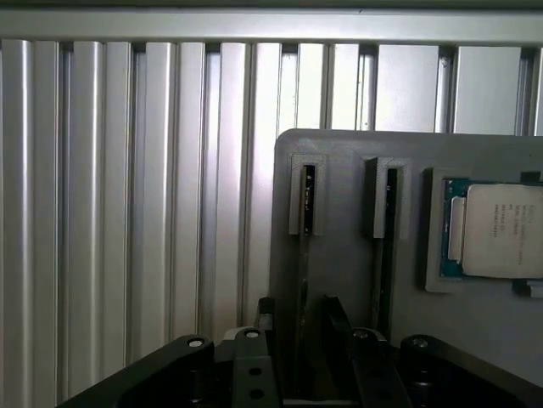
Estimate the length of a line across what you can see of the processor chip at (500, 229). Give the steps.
Physical size: about 4.2 cm
Opposite edges: (500, 184), (500, 277)
Size in the image = 277 - 184 = 93 px
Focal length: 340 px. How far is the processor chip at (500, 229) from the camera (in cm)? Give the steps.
Depth = focal length * physical size / size in the image = 340 * 4.2 / 93 = 15.4 cm
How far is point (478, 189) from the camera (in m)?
0.15
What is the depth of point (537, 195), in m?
0.15
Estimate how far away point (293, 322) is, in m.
0.17
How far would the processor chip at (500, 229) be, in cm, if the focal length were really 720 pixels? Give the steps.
Depth = focal length * physical size / size in the image = 720 * 4.2 / 93 = 32.5 cm
